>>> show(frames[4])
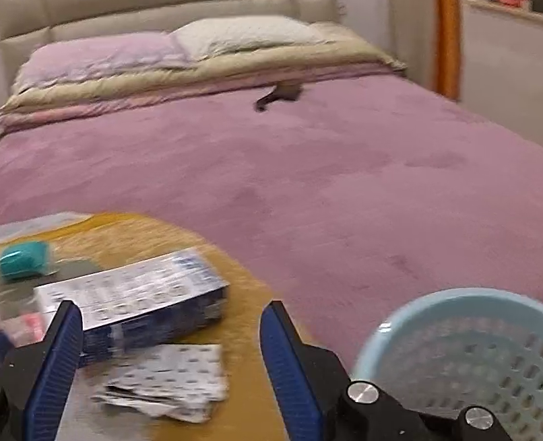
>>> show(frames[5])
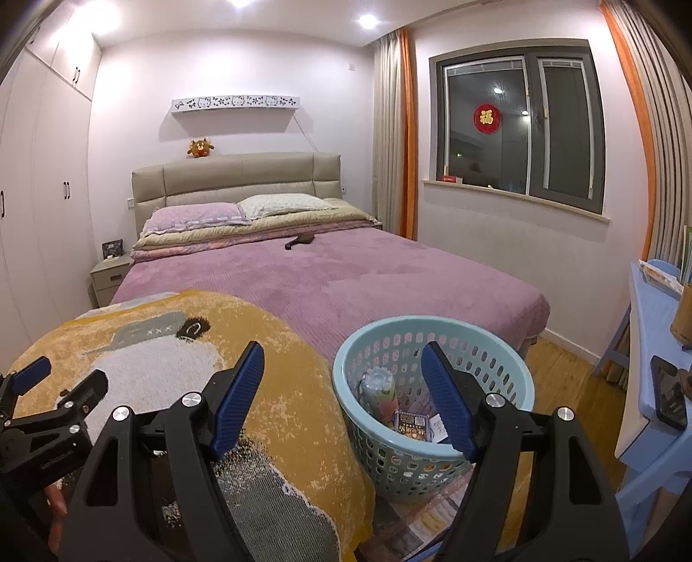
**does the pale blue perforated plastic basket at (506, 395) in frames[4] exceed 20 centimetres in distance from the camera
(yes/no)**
yes

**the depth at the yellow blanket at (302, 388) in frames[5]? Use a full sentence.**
In camera coordinates, the yellow blanket at (302, 388) in frames[5] has a depth of 25.8 centimetres.

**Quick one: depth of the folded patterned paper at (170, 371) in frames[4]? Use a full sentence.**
The folded patterned paper at (170, 371) in frames[4] sits 27.1 centimetres from the camera.

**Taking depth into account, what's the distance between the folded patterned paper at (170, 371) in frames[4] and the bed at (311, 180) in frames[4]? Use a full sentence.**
The estimated distance from the bed at (311, 180) in frames[4] to the folded patterned paper at (170, 371) in frames[4] is 71.2 centimetres.

